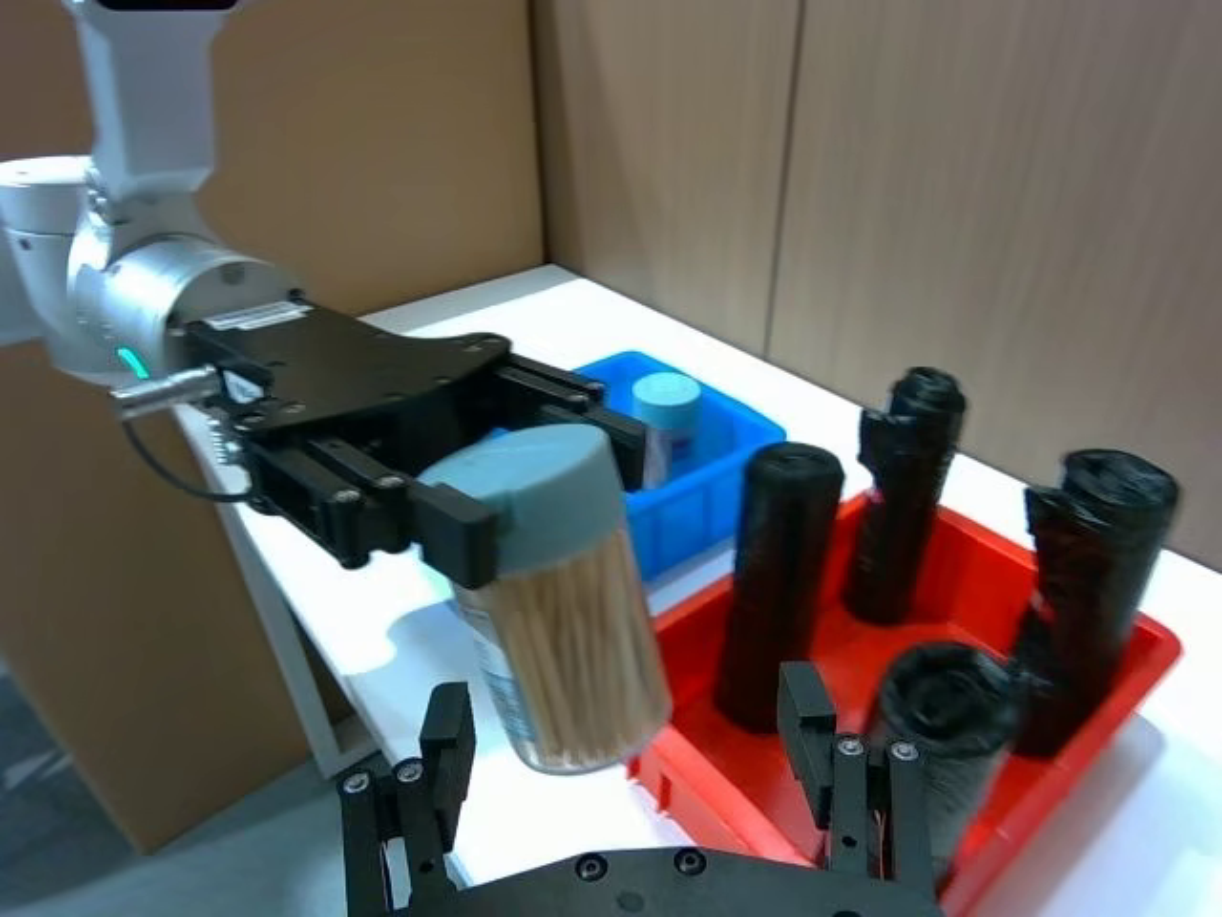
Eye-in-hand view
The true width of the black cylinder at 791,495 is 4 cm.
